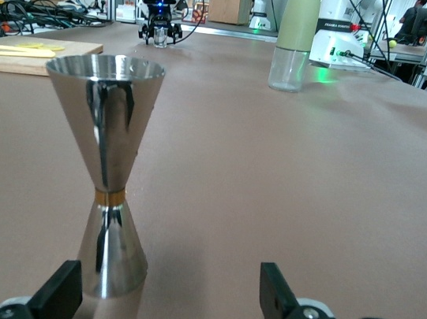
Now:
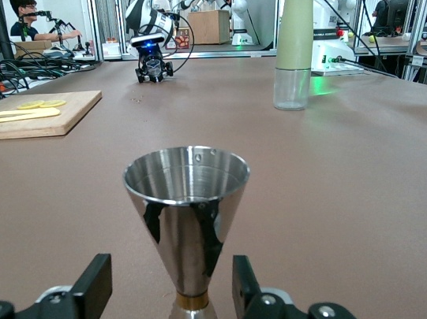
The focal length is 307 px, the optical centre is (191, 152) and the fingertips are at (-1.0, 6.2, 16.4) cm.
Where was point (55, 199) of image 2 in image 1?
[30, 127]
